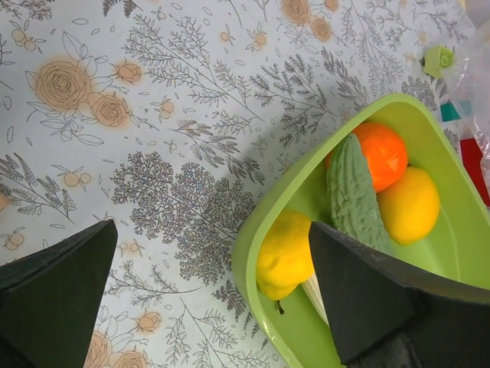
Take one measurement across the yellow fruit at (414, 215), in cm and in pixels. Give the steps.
Actual size ≈ 6.9 cm
Edges: (397, 181), (425, 236)
Size in the image = sqrt((425 - 397)^2 + (236 - 181)^2) = 62 px
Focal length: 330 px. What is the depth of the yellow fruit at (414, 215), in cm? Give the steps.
Distance from the camera = focal length * actual size / size in the image = 330 * 6.9 / 62 = 36.7 cm
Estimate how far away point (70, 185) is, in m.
0.268
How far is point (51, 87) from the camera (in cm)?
26.5
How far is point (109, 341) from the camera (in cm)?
27.4
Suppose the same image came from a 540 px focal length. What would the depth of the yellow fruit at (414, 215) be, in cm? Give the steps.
Distance from the camera = focal length * actual size / size in the image = 540 * 6.9 / 62 = 60.1 cm
